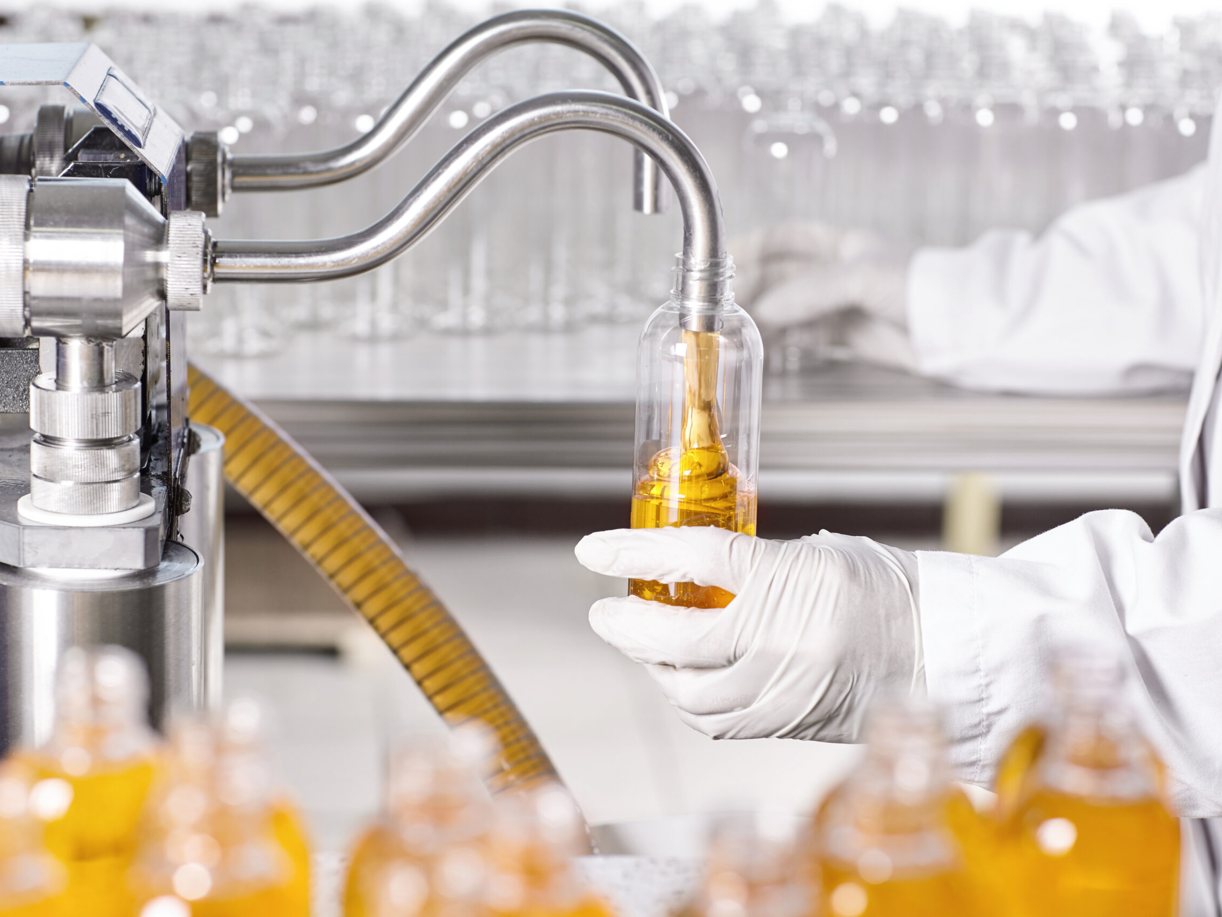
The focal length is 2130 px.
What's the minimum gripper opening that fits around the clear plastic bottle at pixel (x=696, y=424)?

52 mm.

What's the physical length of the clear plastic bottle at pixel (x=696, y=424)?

148 mm.

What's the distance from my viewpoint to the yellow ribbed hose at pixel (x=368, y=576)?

901 mm.

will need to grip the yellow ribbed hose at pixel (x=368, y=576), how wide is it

30 mm.

